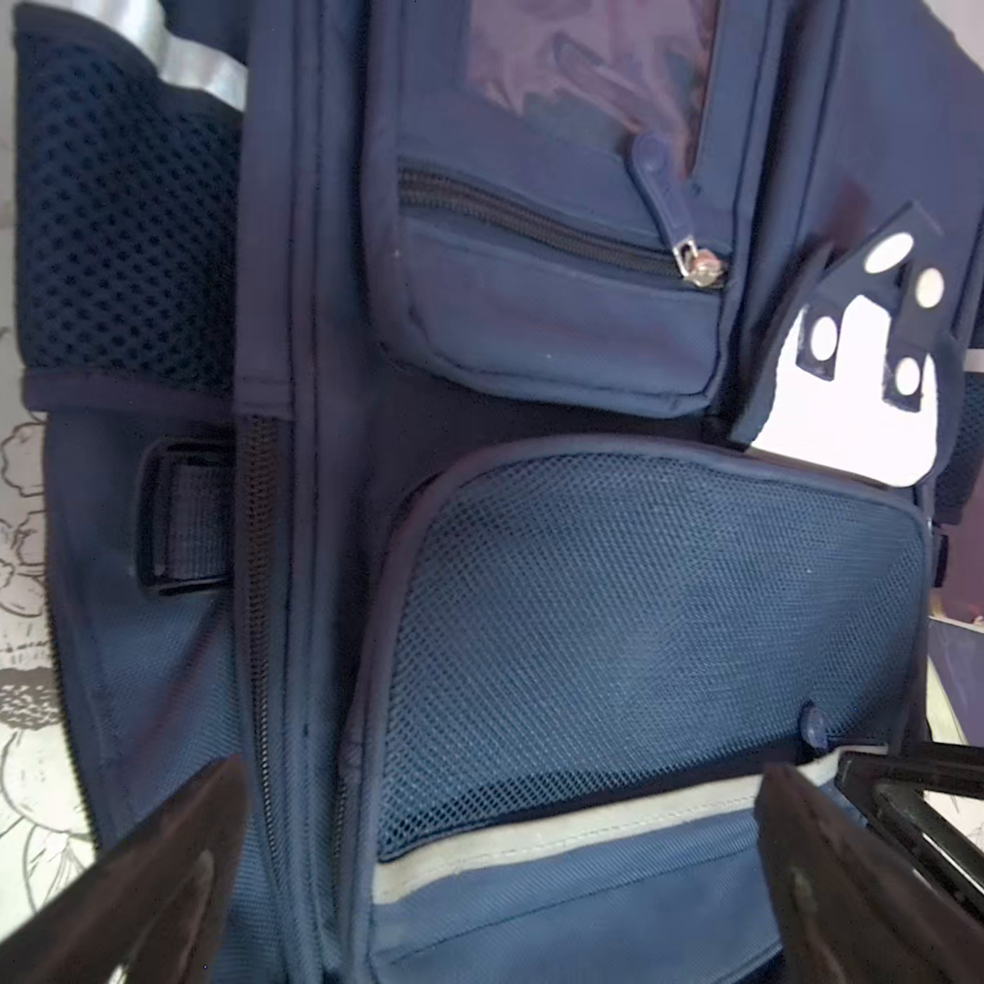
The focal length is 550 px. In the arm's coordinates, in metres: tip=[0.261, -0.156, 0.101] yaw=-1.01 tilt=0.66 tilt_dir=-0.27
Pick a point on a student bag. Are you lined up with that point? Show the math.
Student bag: pixel (594, 597)
Spot straight below the gripper: (408, 710)
Error right in the picture ≈ 0.051 m
Error up in the picture ≈ 0.020 m
Picture right, in the arm's axes = (cos(yaw), sin(yaw)) = (cos(-1.01), sin(-1.01)) = (0.532, -0.847)
Picture up, in the arm's axes = (-sin(yaw), cos(yaw)) = (0.847, 0.532)
Move = error right · picture right + error up · picture up = 0.051 · (0.532, -0.847) + 0.020 · (0.847, 0.532) = (0.044, -0.033) m
Target = tip + move = (0.261, -0.156) + (0.044, -0.033) = (0.305, -0.189) m
Distance to move = √(0.044² + (-0.033)²) = 0.055 m
Lined up (within 0.02 m)? 0.055 ≥ 0.02, so no
